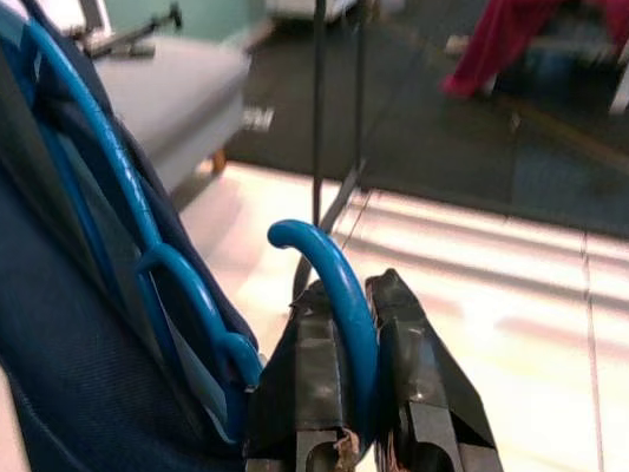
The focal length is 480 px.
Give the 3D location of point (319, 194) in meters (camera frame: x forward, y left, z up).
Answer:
(0.905, -0.008, 0.079)

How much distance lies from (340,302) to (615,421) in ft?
3.15

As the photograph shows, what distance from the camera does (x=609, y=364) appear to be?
90.7 cm

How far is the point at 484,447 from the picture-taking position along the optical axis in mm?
68

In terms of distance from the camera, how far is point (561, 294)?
1.01 m

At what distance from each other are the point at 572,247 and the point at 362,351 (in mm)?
1190

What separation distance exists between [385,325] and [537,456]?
866mm

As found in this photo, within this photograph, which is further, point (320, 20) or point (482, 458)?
point (320, 20)

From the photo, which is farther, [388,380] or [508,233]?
[508,233]

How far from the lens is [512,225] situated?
3.792 feet

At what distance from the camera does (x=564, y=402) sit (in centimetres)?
85.1

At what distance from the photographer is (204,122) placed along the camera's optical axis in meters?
1.10

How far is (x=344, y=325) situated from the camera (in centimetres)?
7.5

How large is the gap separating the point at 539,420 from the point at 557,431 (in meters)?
0.03

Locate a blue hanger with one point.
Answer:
(132, 191)

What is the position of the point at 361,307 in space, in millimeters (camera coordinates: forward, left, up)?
(76, -7, -11)

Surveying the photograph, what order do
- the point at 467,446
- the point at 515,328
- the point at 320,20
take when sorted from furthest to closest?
the point at 515,328
the point at 320,20
the point at 467,446

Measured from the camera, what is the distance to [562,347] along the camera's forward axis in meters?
0.93
